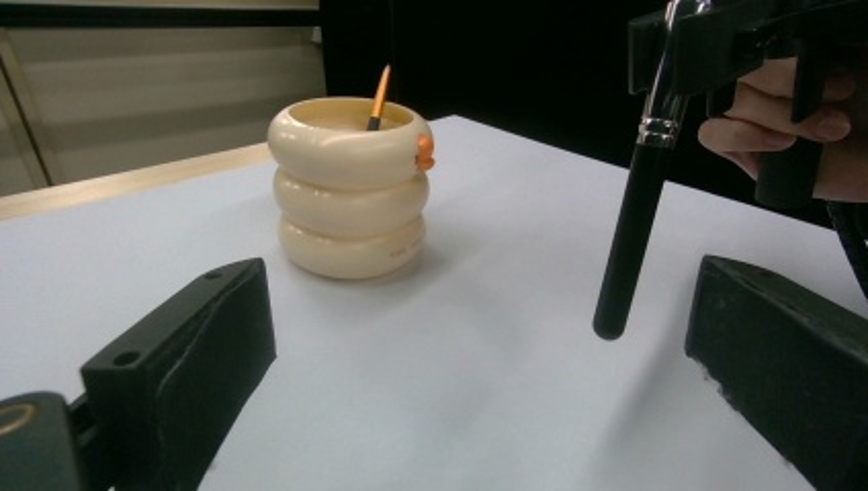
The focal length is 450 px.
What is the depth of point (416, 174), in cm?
27.5
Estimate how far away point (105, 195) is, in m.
0.403
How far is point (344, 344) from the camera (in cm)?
24.5
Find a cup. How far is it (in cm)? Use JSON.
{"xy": [351, 179], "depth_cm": 25.2}
